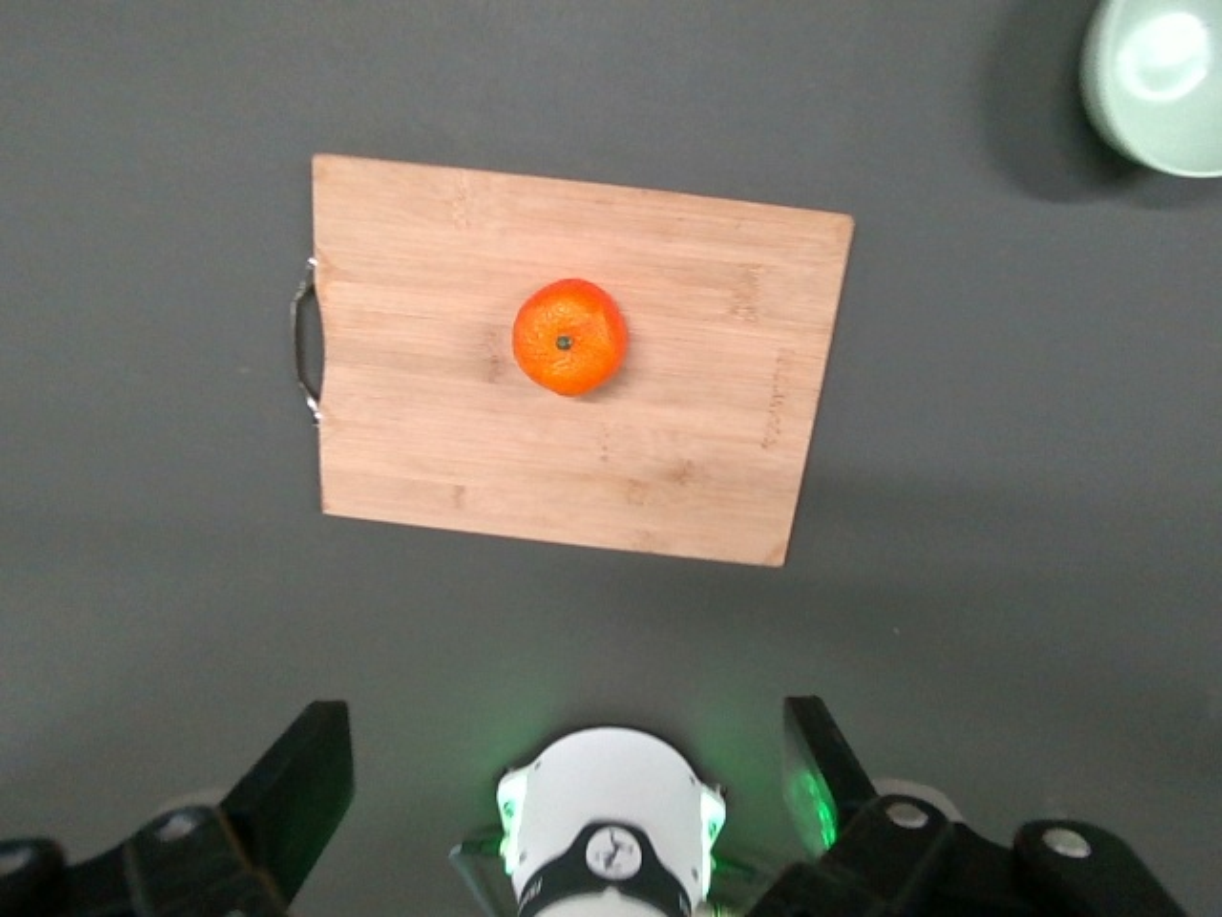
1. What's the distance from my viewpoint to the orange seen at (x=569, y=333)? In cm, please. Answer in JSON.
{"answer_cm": 42.0}
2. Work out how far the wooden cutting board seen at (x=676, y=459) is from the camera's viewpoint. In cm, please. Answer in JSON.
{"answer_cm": 49.8}
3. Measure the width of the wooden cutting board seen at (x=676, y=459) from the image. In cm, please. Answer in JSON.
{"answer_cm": 32.3}
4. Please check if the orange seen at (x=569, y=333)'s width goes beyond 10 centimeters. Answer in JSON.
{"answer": false}
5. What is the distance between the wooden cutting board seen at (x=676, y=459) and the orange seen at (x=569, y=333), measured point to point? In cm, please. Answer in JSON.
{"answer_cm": 12.5}
